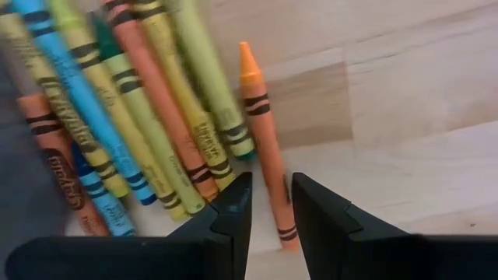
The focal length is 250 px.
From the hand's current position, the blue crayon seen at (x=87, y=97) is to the left.
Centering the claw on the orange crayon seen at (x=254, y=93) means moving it 9 mm to the left and 41 mm up.
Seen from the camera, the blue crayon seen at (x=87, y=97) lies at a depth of 85 mm.
